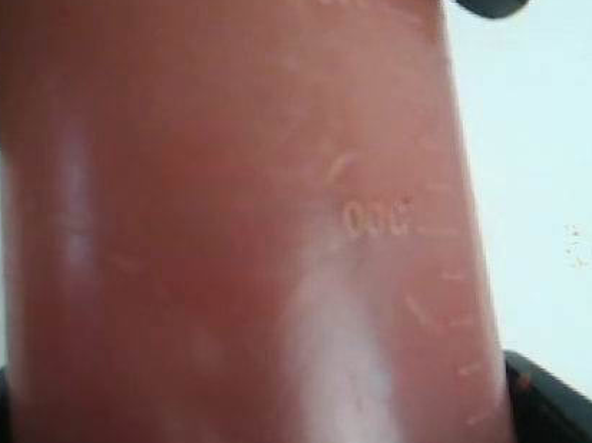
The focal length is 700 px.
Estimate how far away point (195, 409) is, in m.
0.074
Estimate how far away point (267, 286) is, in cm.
7.7
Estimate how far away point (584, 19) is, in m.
0.359
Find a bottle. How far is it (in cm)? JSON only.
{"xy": [238, 273], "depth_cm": 7.6}
